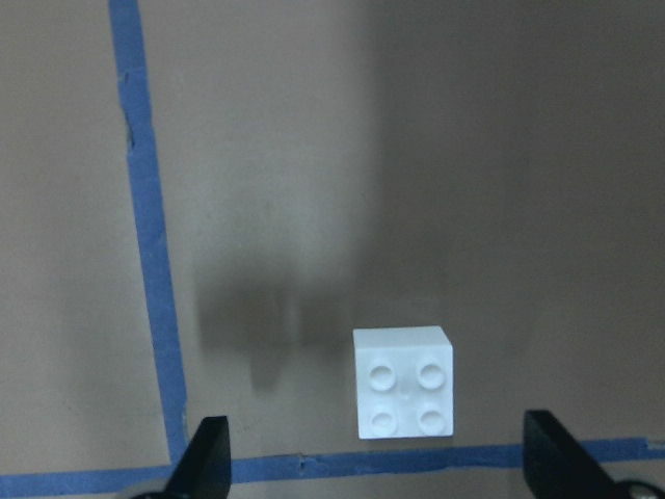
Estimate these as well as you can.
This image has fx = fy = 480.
The left/right displacement of the white block relative to the tool tip is one centimetre right.
In camera coordinates, the white block has a depth of sixteen centimetres.
